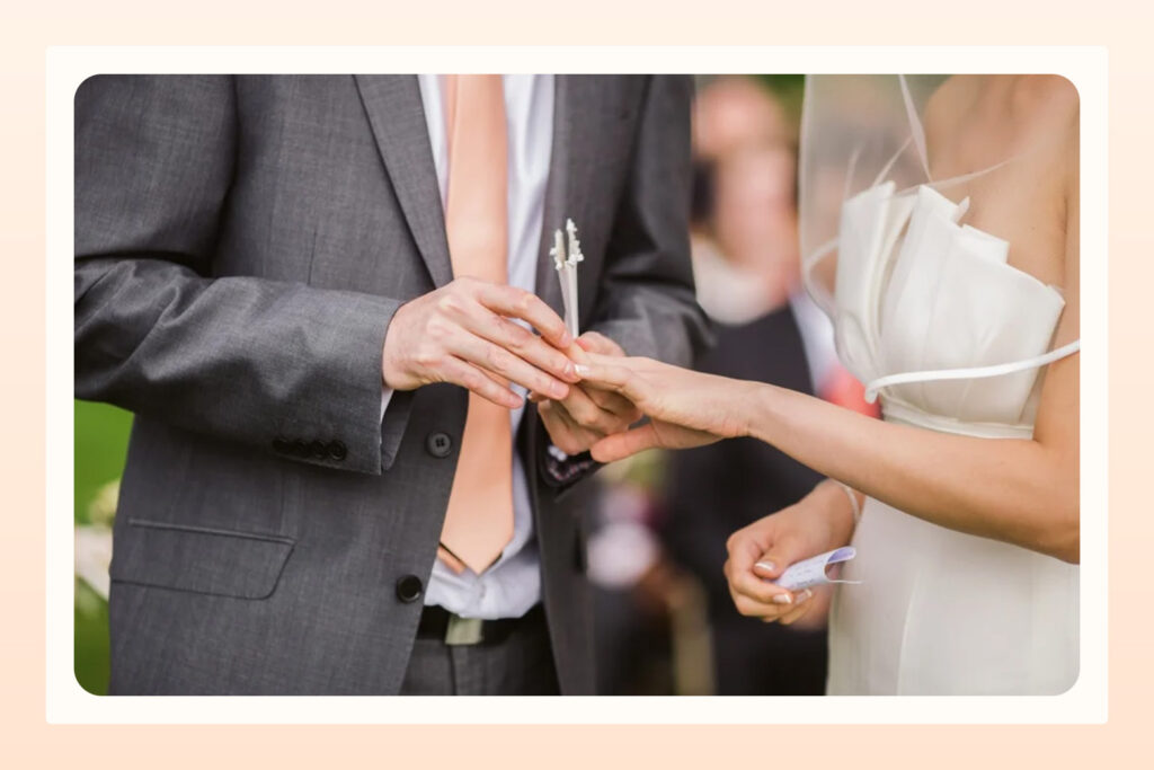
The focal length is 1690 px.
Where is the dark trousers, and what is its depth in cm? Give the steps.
Pixel: (485, 664)
Edge pixels: (405, 673), (551, 657)
Apparent size = √((551 − 405)² + (673 − 657)²) = 147 px
Actual size ≈ 15.3 cm
Distance from the camera = focal length × actual size / apparent size = 1690 × 15.3 / 147 = 175.9 cm
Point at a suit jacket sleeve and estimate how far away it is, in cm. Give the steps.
Pixel: (650, 251)
Edge pixels: (587, 474), (681, 76)
Apparent size = √((681 − 587)² + (474 − 76)²) = 409 px
Actual size ≈ 43.1 cm
Distance from the camera = focal length × actual size / apparent size = 1690 × 43.1 / 409 = 178.1 cm
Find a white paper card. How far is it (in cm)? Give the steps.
Pixel: (815, 571)
Edge pixels: (778, 584), (857, 551)
Apparent size = √((857 − 778)² + (584 − 551)²) = 86 px
Actual size ≈ 8.6 cm
Distance from the camera = focal length × actual size / apparent size = 1690 × 8.6 / 86 = 169.0 cm
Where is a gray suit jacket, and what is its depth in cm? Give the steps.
Pixel: (296, 343)
Edge pixels: (140, 689), (560, 80)
Apparent size = √((560 − 140)² + (689 − 80)²) = 740 px
Actual size ≈ 71.9 cm
Distance from the camera = focal length × actual size / apparent size = 1690 × 71.9 / 740 = 164.2 cm
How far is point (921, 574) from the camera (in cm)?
170.7
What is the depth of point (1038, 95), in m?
1.714
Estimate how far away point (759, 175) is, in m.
1.814
